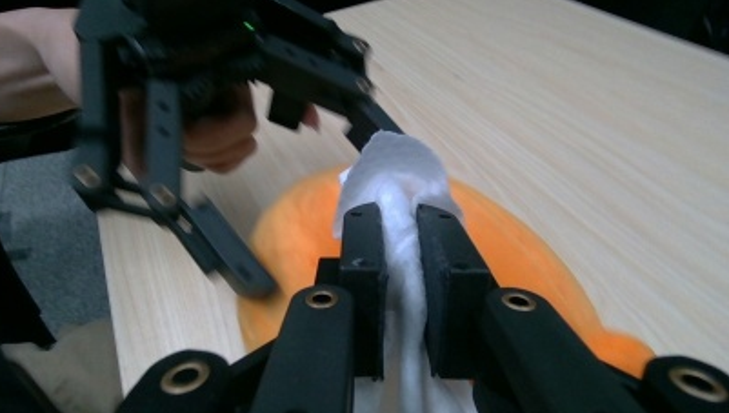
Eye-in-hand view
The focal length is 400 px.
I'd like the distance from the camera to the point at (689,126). I'd say 336 mm.
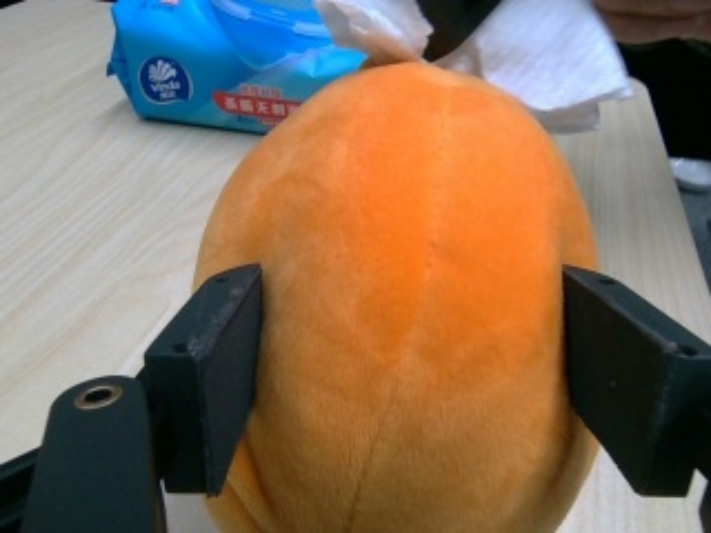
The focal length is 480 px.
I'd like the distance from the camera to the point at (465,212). I'd say 82 mm.
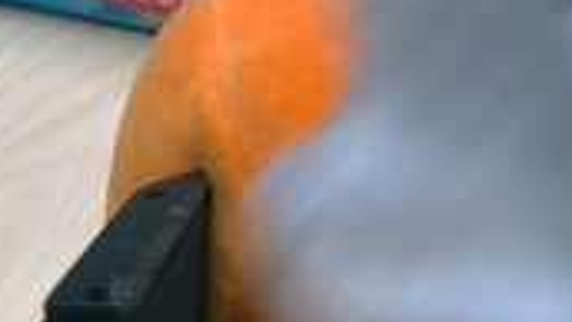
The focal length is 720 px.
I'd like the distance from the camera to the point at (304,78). I'd say 84 mm.
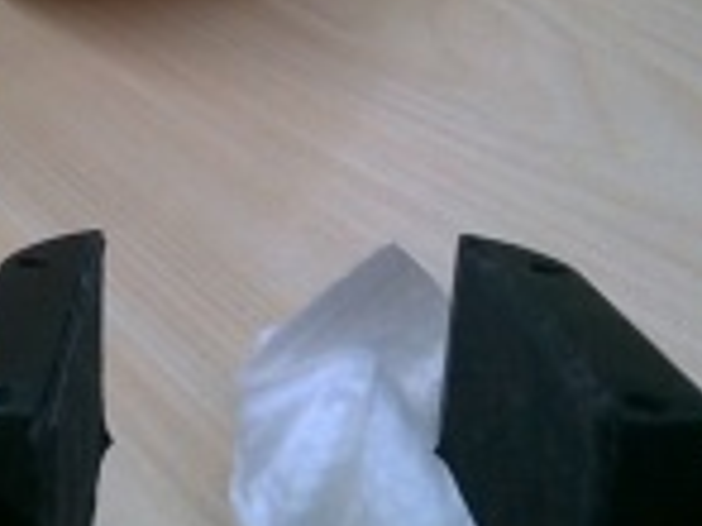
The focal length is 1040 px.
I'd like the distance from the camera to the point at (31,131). I'd say 242 mm.
